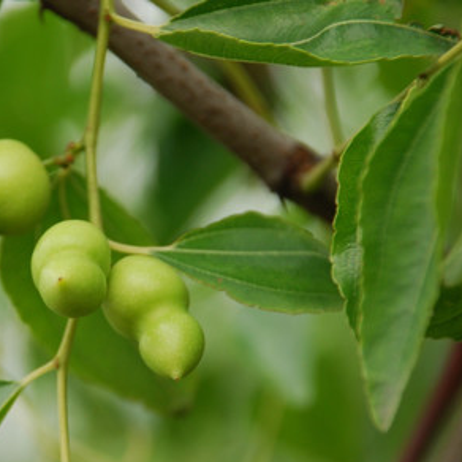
**How long is the background leaf at [407, 230] in reality (m)? Round it. Use a full sentence.**
Taking its longest dimension, the background leaf at [407, 230] measures about 0.06m.

**What is the depth value of the background leaf at [407, 230] (m)? Round it. Use a full sentence.**
By my estimate, the background leaf at [407, 230] is 0.23m from the camera.

